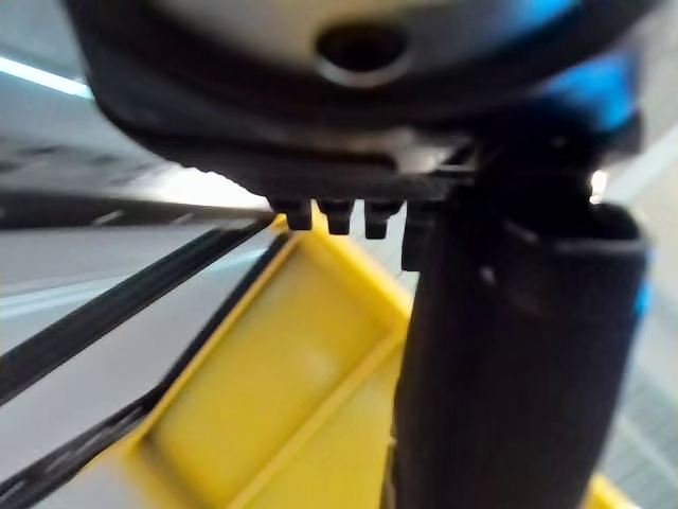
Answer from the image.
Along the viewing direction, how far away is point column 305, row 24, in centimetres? 3.8
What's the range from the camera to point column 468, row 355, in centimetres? 5.1
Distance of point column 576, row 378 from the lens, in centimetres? 4.6
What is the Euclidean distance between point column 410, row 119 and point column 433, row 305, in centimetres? 3.0
